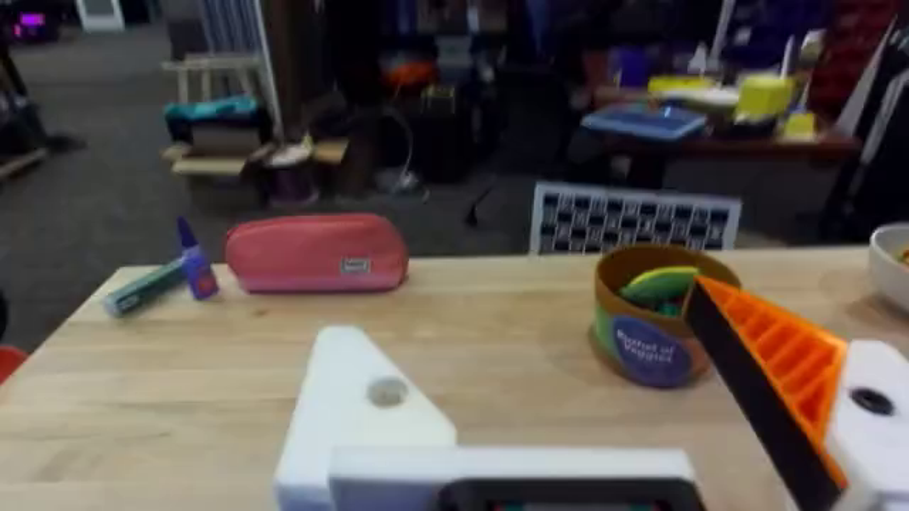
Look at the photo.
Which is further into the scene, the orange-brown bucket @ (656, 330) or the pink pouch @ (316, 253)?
the pink pouch
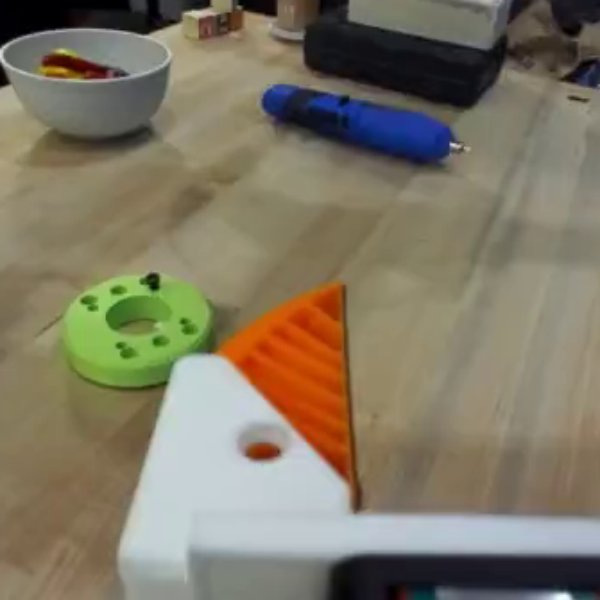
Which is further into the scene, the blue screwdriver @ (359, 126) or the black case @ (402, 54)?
the black case
